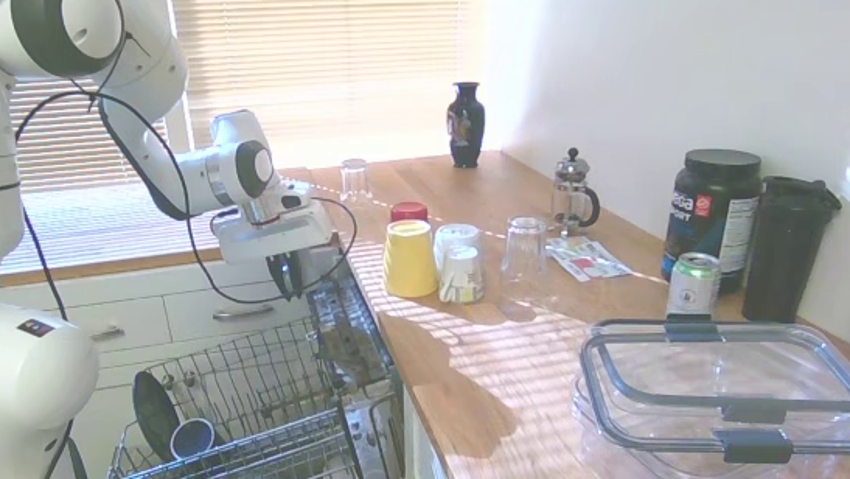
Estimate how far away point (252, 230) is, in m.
1.055
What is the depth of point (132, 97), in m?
0.709
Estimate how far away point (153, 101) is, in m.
0.722
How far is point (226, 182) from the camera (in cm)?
88.9
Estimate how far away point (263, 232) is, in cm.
105.4
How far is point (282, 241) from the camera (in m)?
1.056
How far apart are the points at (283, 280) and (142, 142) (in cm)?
37.4
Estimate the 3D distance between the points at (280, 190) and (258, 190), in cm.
10.0
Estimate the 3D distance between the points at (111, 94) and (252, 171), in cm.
23.7
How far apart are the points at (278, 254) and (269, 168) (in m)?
0.190
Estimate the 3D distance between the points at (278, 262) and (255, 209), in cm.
12.1
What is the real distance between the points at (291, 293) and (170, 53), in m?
0.515
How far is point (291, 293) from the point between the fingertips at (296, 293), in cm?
1.4
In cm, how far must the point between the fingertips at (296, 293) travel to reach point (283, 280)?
3.8
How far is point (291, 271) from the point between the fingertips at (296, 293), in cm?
5.2
